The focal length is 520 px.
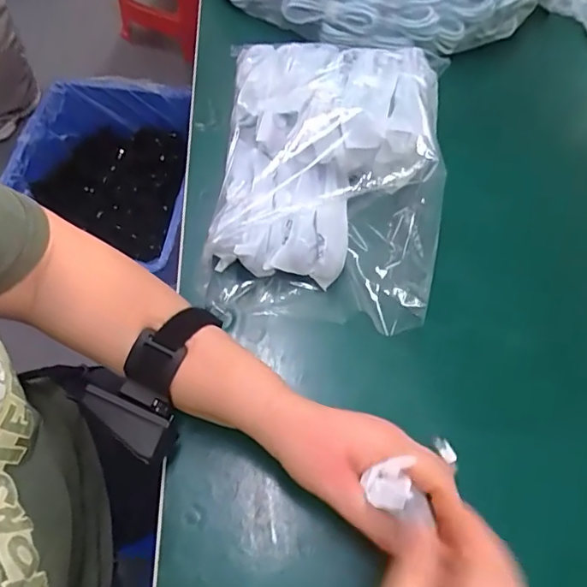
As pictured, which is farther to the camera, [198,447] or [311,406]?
[198,447]

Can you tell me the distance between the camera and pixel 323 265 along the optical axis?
45.2 cm

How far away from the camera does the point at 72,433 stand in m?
0.48

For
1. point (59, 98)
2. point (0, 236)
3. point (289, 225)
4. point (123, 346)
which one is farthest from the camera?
point (59, 98)

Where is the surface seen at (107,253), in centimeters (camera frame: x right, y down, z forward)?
(-13.8, -2.9, 38.7)

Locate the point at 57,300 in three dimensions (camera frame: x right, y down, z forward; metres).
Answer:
(-0.164, 0.005, 0.362)

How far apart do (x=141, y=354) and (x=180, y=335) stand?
0.03 m

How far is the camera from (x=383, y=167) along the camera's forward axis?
484mm

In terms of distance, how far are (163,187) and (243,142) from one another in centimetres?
80.4

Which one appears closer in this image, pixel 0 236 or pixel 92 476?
pixel 0 236

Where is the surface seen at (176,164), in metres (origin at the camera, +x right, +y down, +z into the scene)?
(-0.297, -0.327, 1.328)

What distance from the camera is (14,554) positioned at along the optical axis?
292 mm

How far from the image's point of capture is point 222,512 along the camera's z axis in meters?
0.38

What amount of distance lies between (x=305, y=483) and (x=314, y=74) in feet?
1.23

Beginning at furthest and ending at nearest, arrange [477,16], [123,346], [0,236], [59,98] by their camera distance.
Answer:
[59,98] → [477,16] → [123,346] → [0,236]

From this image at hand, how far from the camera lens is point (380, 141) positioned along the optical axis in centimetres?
45.3

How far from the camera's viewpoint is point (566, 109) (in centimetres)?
65.1

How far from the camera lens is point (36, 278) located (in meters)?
0.36

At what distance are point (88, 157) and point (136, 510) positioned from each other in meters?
1.03

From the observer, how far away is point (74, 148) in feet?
4.37

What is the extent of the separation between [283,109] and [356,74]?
9.0cm

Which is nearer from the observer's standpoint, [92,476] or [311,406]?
[311,406]

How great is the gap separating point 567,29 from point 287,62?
371 millimetres
